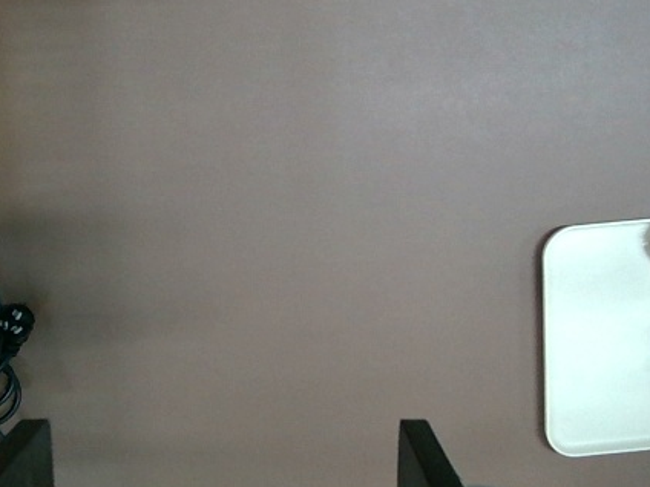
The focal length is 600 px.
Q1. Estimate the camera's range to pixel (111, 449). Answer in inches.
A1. 24.4

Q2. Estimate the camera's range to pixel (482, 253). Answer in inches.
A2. 24.4

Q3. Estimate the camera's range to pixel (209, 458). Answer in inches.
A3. 24.8

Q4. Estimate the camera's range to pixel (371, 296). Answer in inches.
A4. 24.3

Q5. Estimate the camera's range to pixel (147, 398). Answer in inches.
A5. 24.1

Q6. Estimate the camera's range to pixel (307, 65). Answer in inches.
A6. 22.3

